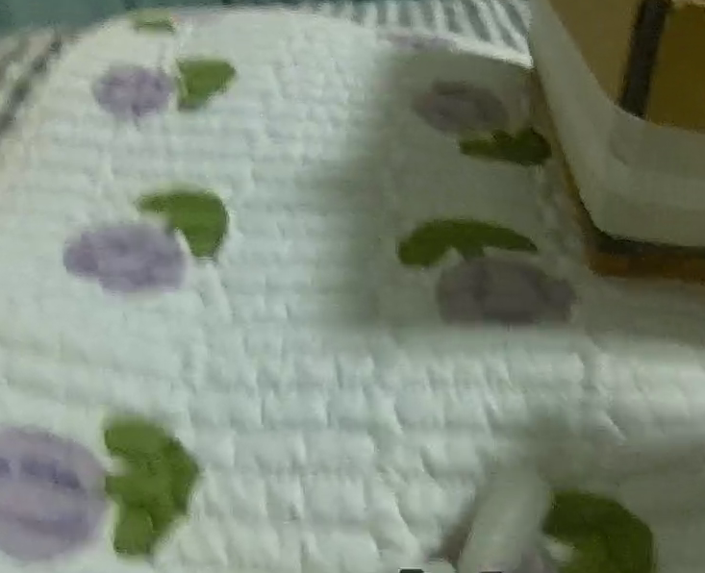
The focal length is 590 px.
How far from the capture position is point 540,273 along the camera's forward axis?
0.206 m

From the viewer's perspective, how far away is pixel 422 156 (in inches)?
10.11

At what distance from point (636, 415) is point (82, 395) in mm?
165

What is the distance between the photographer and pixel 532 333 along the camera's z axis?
0.601 feet

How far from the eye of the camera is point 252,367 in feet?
0.594

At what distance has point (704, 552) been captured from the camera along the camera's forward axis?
0.124 meters

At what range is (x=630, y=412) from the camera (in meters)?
0.158

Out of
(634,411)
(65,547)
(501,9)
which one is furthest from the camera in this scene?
(501,9)

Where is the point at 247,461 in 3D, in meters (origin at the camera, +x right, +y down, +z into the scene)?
(-0.030, 0.047, 0.157)

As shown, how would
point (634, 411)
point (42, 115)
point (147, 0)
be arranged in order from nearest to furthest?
point (634, 411) < point (42, 115) < point (147, 0)

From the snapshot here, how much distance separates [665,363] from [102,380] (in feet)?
0.578

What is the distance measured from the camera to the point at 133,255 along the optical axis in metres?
0.211

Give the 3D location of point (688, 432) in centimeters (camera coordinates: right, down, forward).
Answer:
(9.8, 3.9, 15.0)

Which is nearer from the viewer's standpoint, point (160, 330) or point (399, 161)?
point (160, 330)

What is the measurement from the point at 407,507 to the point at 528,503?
0.106 feet

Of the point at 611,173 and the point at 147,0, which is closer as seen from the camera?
the point at 611,173

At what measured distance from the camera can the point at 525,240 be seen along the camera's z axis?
220 millimetres

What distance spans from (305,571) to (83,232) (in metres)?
0.155

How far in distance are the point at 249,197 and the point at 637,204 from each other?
0.145m

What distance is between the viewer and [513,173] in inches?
9.92

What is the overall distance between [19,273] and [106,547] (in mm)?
111

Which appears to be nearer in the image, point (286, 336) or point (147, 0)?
point (286, 336)

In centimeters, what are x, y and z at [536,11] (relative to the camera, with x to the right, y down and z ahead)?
(8.5, -14.6, 27.2)
